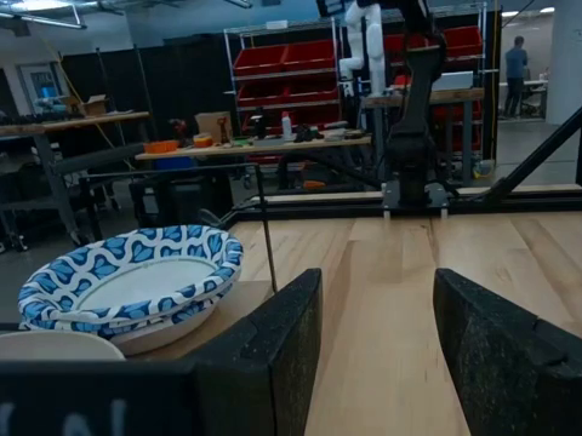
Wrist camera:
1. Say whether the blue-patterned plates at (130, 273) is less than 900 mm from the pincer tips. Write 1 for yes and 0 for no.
1
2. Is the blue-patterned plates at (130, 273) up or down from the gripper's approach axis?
down
